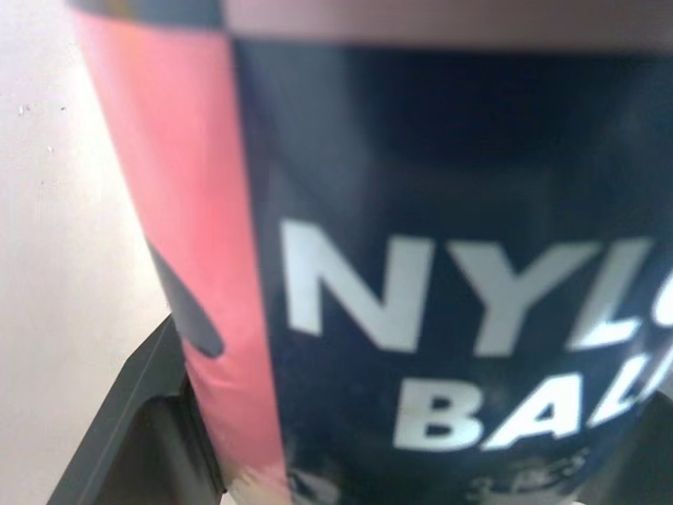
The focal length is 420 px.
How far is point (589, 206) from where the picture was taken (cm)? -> About 4cm
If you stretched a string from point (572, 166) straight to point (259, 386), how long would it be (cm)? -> About 4cm
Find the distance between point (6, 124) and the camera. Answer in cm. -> About 14cm
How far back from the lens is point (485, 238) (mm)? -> About 38mm
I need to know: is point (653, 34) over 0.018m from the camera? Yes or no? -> Yes
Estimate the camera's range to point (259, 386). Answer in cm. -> About 5cm
